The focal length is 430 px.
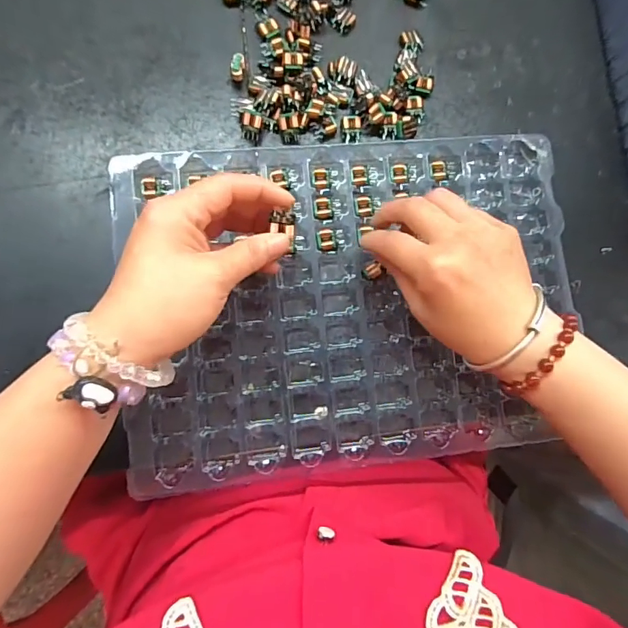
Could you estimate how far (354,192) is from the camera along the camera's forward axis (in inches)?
12.73

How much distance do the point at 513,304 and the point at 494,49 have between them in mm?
250

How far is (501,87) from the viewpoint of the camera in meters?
0.345

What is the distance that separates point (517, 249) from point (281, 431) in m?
0.195

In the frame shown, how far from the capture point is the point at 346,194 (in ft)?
1.054

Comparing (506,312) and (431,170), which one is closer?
(506,312)

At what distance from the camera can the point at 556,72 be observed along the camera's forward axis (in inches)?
13.79

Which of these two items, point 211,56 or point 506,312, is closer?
point 506,312

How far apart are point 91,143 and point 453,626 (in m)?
0.373

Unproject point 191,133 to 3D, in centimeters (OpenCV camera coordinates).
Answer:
(-9.3, -13.9, 33.1)

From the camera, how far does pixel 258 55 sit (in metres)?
0.335

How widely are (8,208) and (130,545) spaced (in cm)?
29.9

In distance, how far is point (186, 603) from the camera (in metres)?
0.197

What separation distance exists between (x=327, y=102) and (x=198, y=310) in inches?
7.87

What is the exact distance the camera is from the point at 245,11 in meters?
0.334

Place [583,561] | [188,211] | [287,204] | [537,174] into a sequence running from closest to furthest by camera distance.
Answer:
[188,211] → [287,204] → [537,174] → [583,561]

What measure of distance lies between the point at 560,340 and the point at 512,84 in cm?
23.8

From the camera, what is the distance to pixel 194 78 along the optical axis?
1.089ft

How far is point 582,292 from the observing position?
0.335 metres

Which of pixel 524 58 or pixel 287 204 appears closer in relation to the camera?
pixel 287 204

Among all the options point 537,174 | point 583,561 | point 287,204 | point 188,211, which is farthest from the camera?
point 583,561

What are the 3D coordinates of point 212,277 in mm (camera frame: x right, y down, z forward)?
(-52, -19, 225)

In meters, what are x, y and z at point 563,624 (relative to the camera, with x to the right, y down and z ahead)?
(0.121, 0.149, 0.204)
